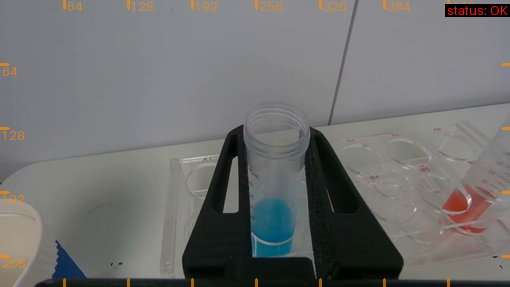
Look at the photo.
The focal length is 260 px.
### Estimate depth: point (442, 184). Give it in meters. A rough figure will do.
0.22

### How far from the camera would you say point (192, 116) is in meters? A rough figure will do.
0.29

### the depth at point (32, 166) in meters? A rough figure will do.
0.29

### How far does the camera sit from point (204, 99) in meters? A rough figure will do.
0.28

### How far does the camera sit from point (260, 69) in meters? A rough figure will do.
0.27

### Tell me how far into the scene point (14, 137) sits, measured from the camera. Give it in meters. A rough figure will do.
0.27

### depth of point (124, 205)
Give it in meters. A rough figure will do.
0.26

